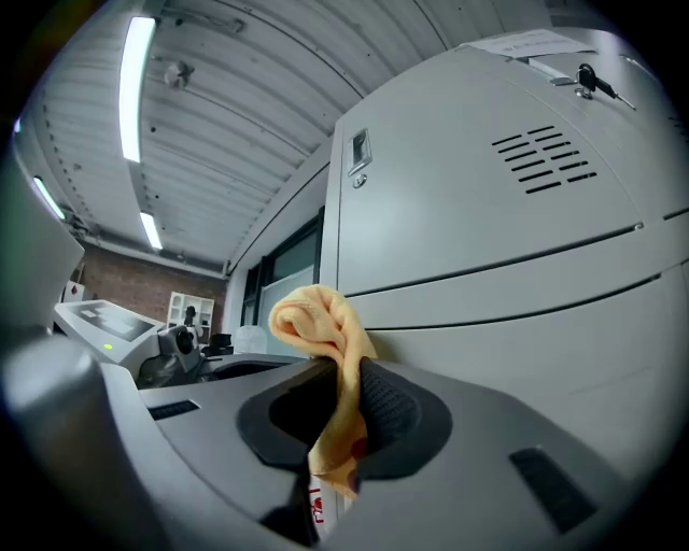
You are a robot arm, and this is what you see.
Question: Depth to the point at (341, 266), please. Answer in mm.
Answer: 175 mm

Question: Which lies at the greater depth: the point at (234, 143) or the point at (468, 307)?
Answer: the point at (234, 143)

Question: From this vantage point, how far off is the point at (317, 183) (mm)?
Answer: 1403 mm

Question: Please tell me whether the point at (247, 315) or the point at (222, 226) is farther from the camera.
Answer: the point at (247, 315)

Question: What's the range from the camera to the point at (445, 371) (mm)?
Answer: 85 mm

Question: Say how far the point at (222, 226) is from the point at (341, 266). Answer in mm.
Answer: 3124 mm

